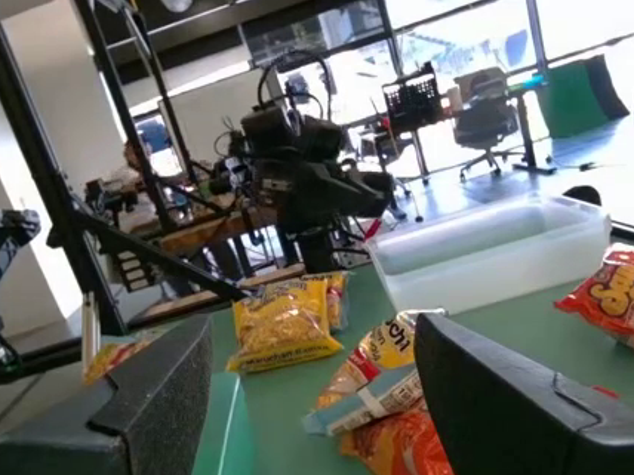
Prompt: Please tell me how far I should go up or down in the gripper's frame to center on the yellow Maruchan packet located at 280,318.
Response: 19.5 cm down

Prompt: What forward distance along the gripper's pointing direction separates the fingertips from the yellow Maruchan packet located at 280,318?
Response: Approximately 39.1 cm

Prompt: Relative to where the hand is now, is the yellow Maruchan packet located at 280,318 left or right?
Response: Left

